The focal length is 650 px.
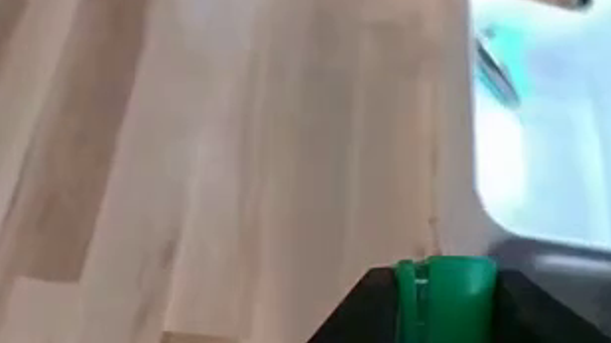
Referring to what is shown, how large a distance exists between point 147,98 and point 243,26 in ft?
0.273

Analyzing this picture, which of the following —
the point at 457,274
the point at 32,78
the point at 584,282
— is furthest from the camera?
the point at 32,78

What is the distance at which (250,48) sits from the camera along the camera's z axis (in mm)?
427

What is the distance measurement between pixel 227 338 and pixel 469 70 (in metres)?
0.195

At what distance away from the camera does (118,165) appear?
0.374m

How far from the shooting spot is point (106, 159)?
374 millimetres

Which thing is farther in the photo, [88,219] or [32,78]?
[32,78]

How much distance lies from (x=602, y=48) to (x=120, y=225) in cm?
33.4

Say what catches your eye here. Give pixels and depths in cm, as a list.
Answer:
- green stapler remover [443,314]: 9.2 cm

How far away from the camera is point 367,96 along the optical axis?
42.7 centimetres

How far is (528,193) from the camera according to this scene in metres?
0.408

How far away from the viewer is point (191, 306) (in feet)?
1.128

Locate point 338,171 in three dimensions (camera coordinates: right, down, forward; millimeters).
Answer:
(21, 0, 396)

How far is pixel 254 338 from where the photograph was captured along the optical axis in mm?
341

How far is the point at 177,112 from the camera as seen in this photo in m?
0.396

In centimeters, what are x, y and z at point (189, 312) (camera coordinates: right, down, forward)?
(-5.9, 7.3, 34.2)

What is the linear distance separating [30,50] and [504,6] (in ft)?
0.976
